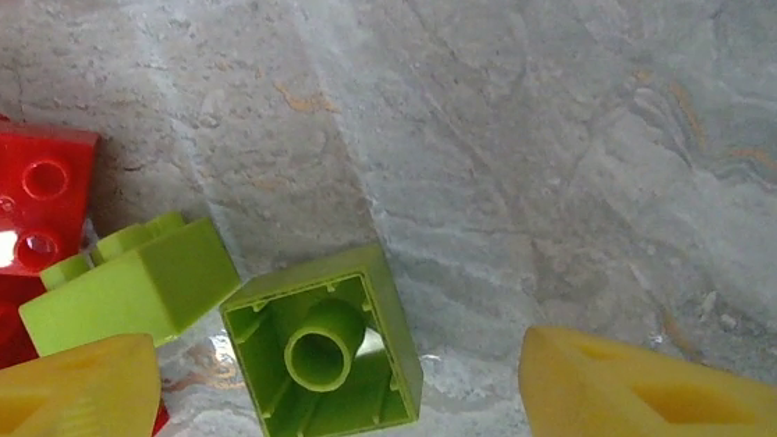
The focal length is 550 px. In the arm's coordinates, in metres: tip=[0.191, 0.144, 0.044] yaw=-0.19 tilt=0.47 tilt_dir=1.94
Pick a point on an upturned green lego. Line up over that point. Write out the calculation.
Upturned green lego: pixel (325, 363)
Spot straight below the gripper: (359, 323)
Gap right in the picture ≈ -0.008 m
Gap up in the picture ≈ -0.011 m
Picture right, in the arm's axes = (cos(yaw), sin(yaw)) = (cos(-0.19), sin(-0.19)) = (0.982, -0.189)
Picture up, in the arm's axes = (-sin(yaw), cos(yaw)) = (0.189, 0.982)
Move = gap right × picture right + gap up × picture up = -0.008 × (0.982, -0.189) + (-0.011) × (0.189, 0.982) = (-0.010, -0.009) m
New position = tip + move = (0.191, 0.144) + (-0.010, -0.009) = (0.181, 0.135) m
Distance to move = √((-0.010)² + (-0.009)²) = 0.013 m
Lined up to begin with (within 0.02 m)? 0.013 < 0.02, so yes
